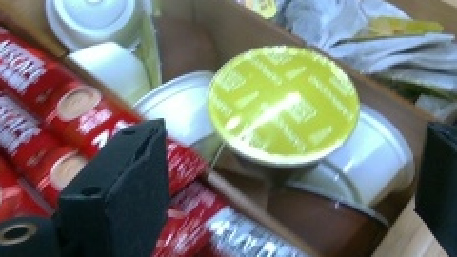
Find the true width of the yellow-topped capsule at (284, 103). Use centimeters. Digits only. 5.2
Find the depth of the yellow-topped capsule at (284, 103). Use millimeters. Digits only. 141
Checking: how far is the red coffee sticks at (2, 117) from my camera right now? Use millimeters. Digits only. 153
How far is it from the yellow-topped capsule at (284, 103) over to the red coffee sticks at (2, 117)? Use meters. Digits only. 0.105
